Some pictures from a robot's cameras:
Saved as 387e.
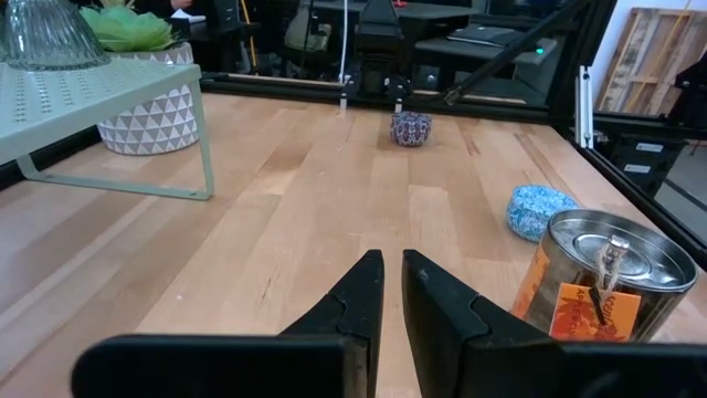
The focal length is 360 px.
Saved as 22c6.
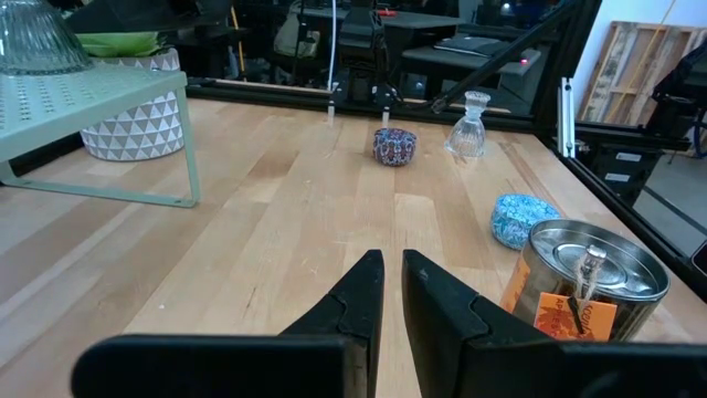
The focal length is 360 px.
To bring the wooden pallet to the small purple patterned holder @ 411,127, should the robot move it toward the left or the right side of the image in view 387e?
Left.
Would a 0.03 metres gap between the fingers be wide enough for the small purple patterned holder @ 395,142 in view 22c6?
No.
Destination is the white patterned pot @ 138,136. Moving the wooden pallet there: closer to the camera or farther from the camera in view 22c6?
Closer.
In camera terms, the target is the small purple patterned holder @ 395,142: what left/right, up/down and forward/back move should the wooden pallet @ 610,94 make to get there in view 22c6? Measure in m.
2.406 metres to the left; 0.965 metres down; 2.930 metres back.
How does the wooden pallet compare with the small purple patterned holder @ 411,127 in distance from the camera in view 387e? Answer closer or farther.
Farther.
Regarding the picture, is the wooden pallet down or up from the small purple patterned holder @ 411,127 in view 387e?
Up.
